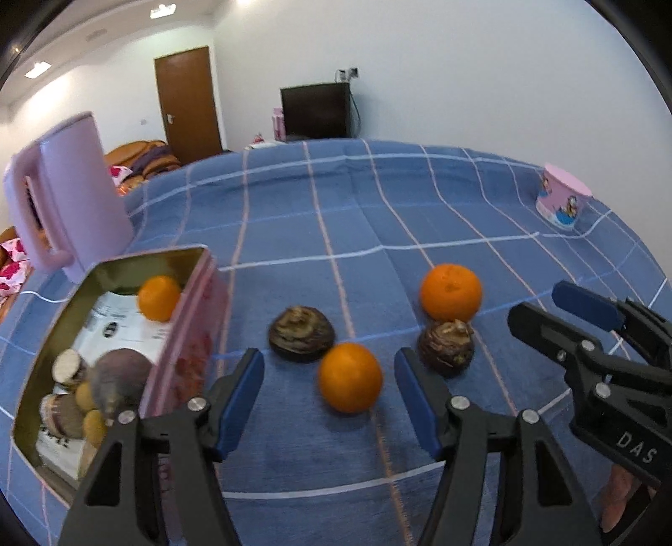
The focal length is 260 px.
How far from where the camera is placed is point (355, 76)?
1.198 m

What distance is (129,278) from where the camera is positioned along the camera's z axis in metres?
0.191

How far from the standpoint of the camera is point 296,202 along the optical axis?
0.306 m

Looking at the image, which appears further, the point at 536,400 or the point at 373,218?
the point at 373,218

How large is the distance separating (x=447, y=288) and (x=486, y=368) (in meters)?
0.061

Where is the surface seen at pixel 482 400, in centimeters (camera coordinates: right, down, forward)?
(9.3, 6.8, 12.4)

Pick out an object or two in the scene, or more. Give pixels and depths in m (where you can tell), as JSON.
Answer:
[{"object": "dark round fruit", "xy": [122, 378], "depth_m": 0.095}, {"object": "pink tin", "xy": [185, 336], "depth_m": 0.126}, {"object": "lilac kettle", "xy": [67, 198]}]

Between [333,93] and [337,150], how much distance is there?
1341mm

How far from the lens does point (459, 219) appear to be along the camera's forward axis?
11.08 inches

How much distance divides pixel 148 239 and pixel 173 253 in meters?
0.165

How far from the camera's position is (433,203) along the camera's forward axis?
0.310 meters

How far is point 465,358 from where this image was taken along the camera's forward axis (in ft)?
0.427

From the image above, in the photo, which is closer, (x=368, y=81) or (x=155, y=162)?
(x=368, y=81)

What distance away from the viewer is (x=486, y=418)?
0.061m

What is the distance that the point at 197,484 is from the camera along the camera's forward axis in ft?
0.132

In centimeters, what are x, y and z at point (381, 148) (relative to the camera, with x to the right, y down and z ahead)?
(7.7, -20.0, 32.8)

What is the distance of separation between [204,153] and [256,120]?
1514 mm
